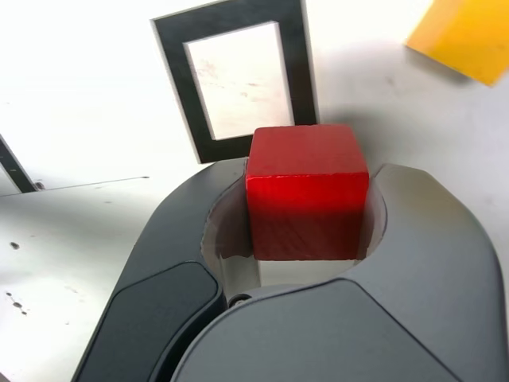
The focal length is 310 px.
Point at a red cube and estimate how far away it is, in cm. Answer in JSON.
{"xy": [308, 177], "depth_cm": 9.7}
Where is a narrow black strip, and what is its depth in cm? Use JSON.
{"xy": [25, 181], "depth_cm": 28.9}
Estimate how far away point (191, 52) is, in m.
0.209
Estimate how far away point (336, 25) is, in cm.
18.9
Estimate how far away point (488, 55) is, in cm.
15.1
